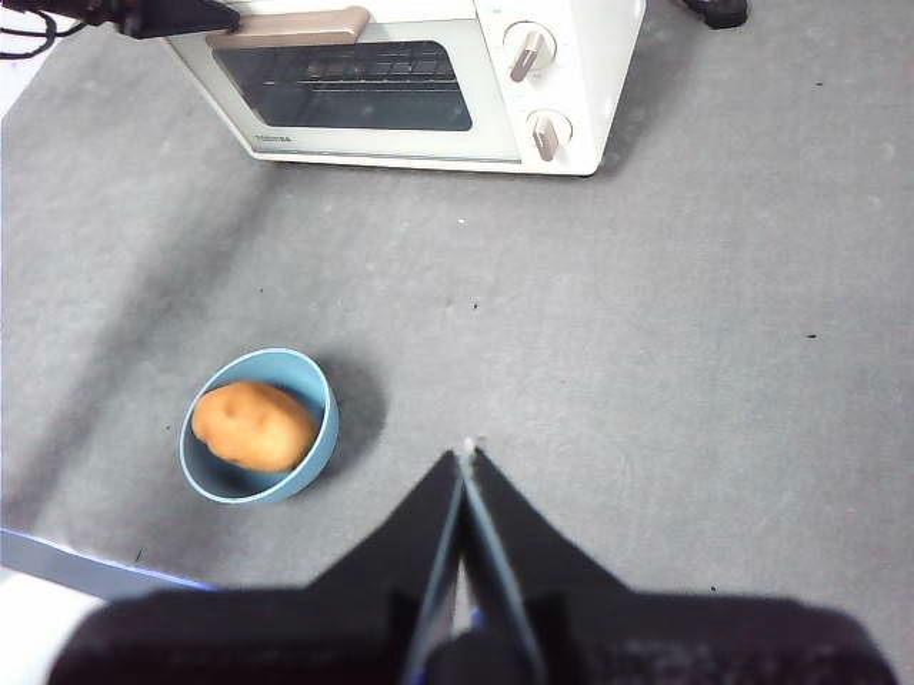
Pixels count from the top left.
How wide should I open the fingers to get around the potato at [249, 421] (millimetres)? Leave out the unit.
61
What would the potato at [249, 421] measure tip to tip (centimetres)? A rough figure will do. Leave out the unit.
9
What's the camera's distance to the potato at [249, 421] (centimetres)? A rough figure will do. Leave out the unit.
46
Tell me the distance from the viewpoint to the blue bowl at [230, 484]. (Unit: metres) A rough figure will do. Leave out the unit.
0.48
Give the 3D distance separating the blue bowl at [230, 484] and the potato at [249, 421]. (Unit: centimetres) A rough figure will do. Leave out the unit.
6
